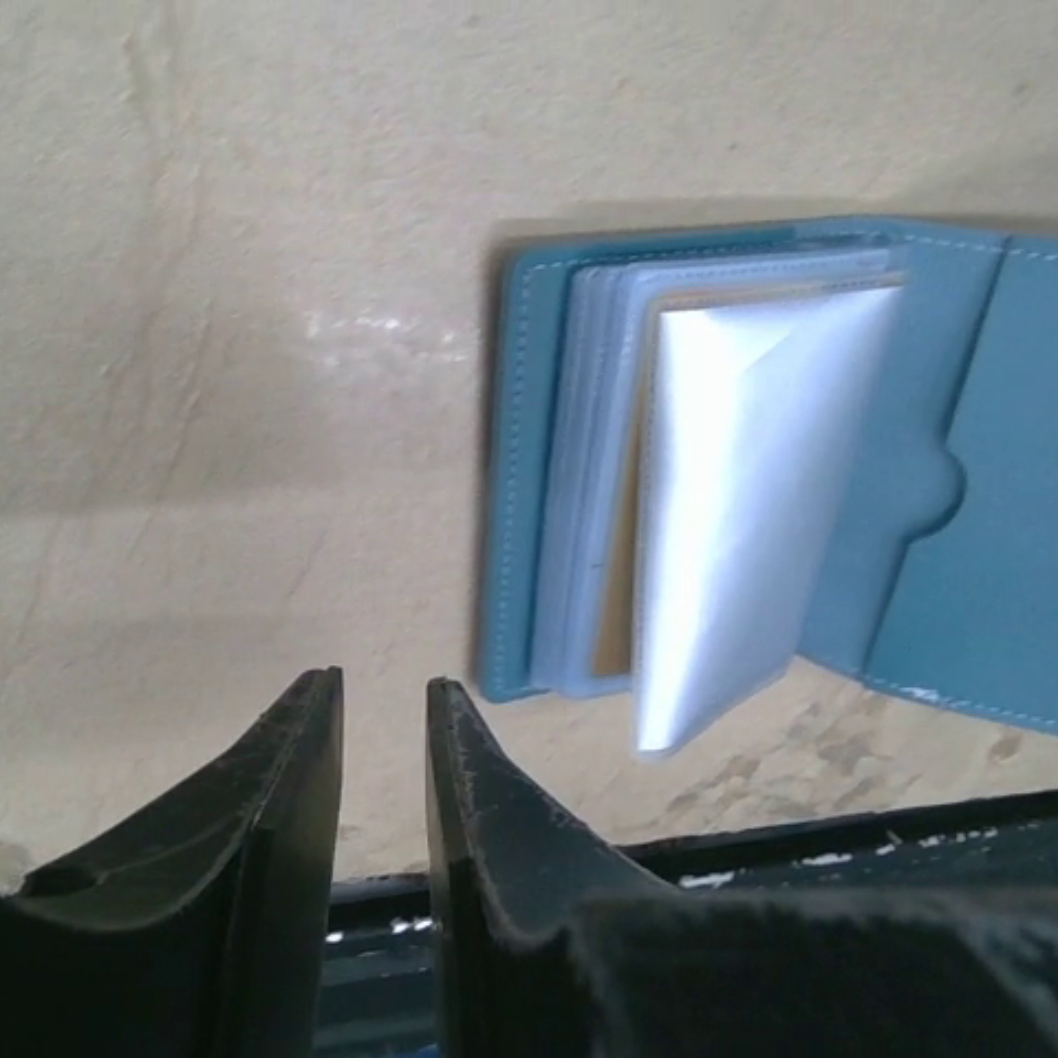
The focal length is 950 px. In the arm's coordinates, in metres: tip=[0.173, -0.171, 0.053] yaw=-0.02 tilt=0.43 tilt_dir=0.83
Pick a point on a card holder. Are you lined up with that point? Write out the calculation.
Card holder: pixel (1045, 523)
Where the gripper would land: (322, 544)
Offset right in the image ≈ 0.139 m
Offset up in the image ≈ 0.005 m
Image right, in the arm's axes = (cos(yaw), sin(yaw)) = (cos(-0.02), sin(-0.02)) = (1.000, -0.020)
Image up, in the arm's axes = (-sin(yaw), cos(yaw)) = (0.020, 1.000)
Move = offset right · image right + offset up · image up = 0.139 · (1.000, -0.020) + 0.005 · (0.020, 1.000) = (0.139, 0.002) m
Target = tip + move = (0.173, -0.171) + (0.139, 0.002) = (0.312, -0.169) m
Distance to move = √(0.139² + 0.002²) = 0.139 m
Lined up (within 0.02 m)? 0.139 ≥ 0.02, so no
